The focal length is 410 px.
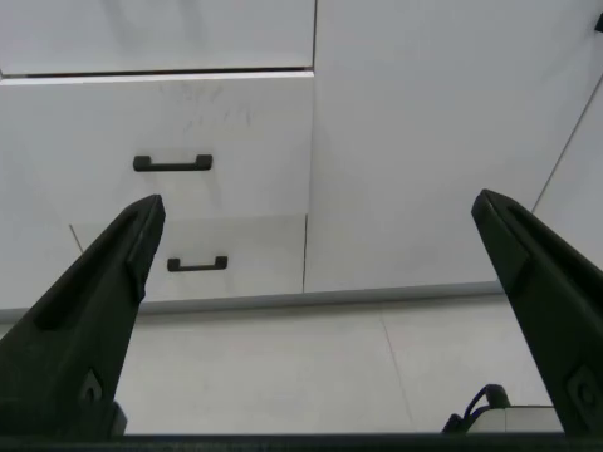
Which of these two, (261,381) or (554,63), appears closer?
(554,63)

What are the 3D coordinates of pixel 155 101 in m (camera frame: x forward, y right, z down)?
(0.506, -0.182, -0.155)

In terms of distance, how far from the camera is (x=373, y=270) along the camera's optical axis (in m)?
0.777

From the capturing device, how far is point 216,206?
616 mm

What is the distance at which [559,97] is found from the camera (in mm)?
584

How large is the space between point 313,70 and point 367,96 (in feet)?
0.266

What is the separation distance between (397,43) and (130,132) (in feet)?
1.169

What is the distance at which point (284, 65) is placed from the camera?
51.5 centimetres

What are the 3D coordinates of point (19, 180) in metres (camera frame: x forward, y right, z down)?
(0.571, -0.400, -0.065)

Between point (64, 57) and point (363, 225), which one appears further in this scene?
point (363, 225)

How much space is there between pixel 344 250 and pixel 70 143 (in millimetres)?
455

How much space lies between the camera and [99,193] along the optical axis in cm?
58.3

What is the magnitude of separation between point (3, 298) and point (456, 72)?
2.683 ft

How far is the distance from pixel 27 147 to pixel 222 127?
25.9 cm

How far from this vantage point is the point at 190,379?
2.501 ft

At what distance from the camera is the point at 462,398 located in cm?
75.8

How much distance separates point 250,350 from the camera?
0.810m

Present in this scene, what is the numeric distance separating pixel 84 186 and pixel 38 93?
0.441 ft

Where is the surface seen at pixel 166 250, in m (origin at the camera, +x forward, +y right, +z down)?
(0.684, -0.228, 0.041)

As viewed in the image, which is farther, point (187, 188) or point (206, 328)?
point (206, 328)

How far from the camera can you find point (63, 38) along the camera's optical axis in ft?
1.548
